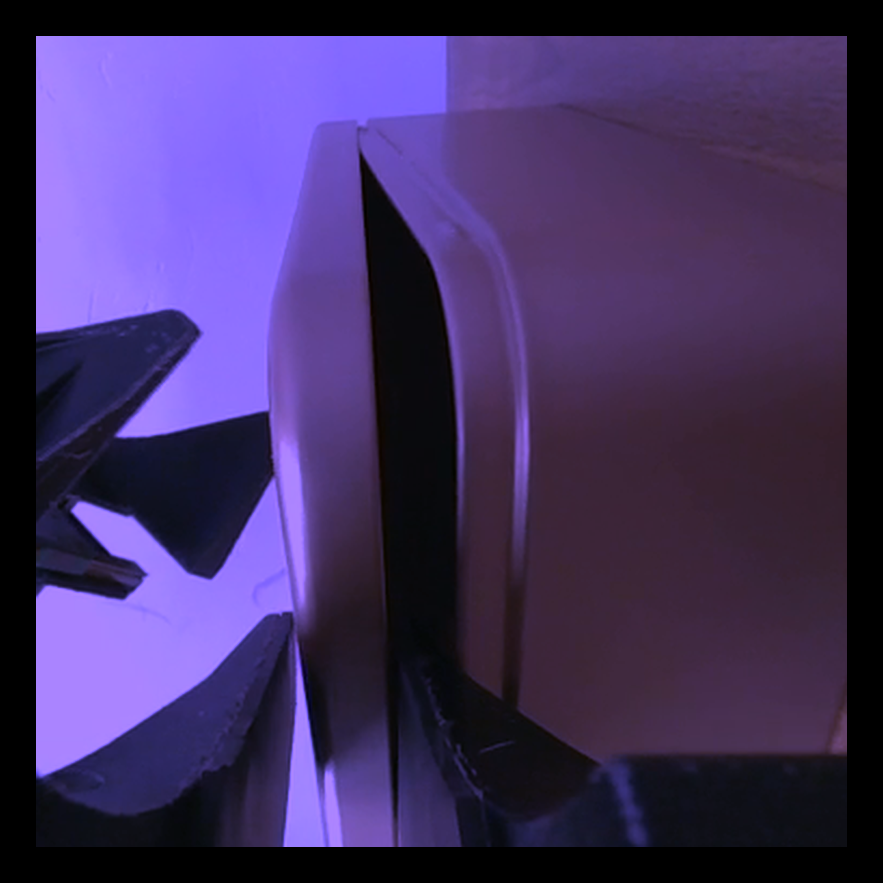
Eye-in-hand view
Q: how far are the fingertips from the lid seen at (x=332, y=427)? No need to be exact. About 55 millimeters.
